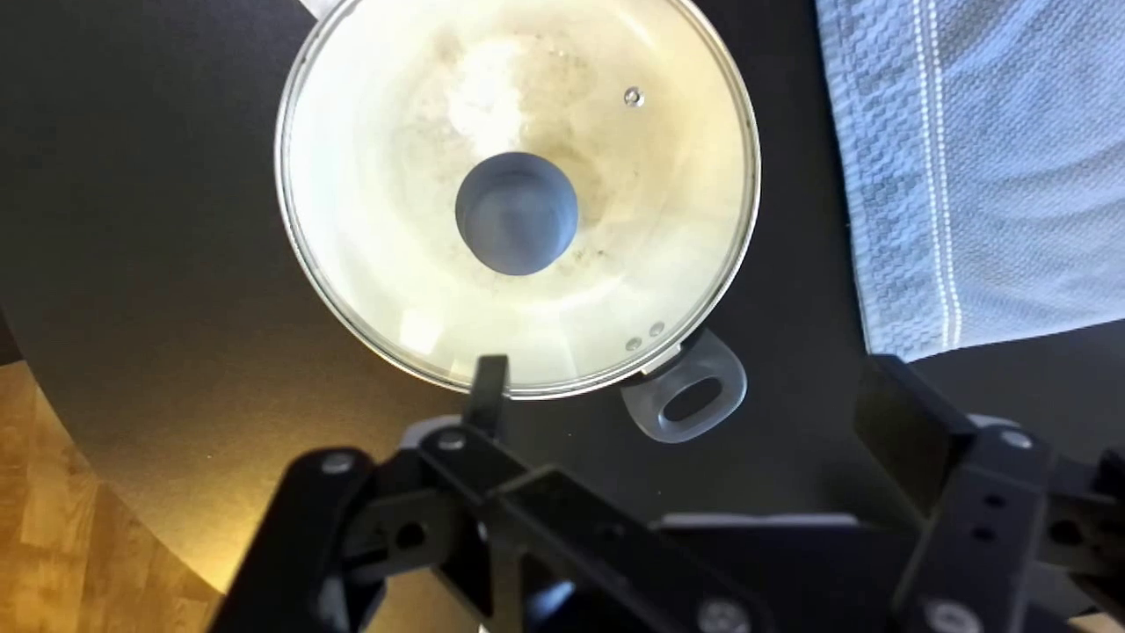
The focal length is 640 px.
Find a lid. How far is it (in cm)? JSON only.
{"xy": [517, 134], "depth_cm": 40.8}
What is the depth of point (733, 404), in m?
0.422
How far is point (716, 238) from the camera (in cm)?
38.0
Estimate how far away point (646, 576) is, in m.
0.076
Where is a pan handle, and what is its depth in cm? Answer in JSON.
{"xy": [708, 361], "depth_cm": 41.3}
